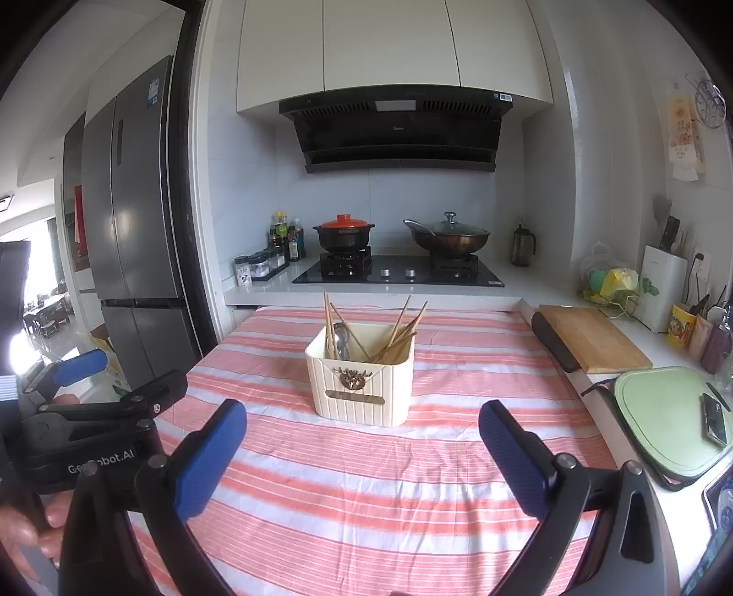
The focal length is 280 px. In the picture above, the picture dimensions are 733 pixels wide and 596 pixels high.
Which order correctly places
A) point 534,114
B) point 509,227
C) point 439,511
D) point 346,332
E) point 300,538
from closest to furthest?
point 300,538, point 439,511, point 346,332, point 534,114, point 509,227

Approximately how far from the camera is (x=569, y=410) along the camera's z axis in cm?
40.8

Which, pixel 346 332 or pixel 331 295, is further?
pixel 331 295

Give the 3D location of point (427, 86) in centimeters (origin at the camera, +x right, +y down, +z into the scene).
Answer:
(23.6, -82.9, 74.2)

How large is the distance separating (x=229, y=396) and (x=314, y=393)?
20.5 cm

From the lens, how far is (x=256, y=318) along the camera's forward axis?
862 mm

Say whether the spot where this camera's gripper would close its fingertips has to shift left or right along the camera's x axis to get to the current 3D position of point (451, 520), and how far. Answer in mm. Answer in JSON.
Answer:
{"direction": "right", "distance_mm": 112}

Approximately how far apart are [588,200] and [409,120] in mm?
774

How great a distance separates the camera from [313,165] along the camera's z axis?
1.189m

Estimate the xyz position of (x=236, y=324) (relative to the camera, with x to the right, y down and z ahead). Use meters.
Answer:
(-0.489, 0.031, 1.027)

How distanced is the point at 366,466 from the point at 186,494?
353 mm

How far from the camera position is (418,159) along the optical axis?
110.6cm

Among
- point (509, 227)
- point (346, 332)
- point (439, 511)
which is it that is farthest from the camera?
point (509, 227)

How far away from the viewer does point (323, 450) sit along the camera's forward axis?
1.310 ft

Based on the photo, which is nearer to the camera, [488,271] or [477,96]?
[477,96]

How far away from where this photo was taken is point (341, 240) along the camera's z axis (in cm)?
107.1

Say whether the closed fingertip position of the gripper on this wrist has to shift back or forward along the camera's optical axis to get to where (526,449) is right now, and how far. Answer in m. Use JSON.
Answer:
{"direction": "back", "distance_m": 0.051}

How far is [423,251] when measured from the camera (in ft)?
4.413

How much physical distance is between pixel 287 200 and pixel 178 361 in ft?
3.196

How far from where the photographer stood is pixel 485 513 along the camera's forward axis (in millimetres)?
271

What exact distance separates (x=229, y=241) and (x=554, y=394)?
3.719 ft

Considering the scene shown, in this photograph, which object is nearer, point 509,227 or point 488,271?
point 488,271

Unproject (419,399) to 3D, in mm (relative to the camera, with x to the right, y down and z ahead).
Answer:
(107, 152, 497)

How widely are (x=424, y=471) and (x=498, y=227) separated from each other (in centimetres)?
125.6

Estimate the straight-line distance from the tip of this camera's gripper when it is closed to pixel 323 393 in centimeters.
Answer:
33.2

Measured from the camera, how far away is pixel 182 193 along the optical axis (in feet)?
2.474

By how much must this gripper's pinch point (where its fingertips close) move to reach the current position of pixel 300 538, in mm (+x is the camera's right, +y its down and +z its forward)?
(-76, 234, 130)
